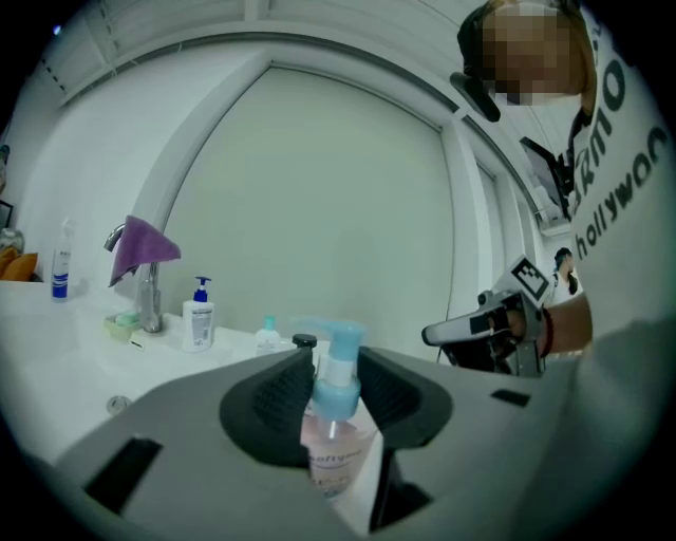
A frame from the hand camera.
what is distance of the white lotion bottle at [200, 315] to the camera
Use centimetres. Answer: 27.8 cm
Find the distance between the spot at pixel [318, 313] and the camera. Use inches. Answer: 25.3 in
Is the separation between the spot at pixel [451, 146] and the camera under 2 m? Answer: Yes
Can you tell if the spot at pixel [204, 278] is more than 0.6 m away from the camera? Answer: No
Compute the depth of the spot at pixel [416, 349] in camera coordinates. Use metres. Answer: 0.779 m
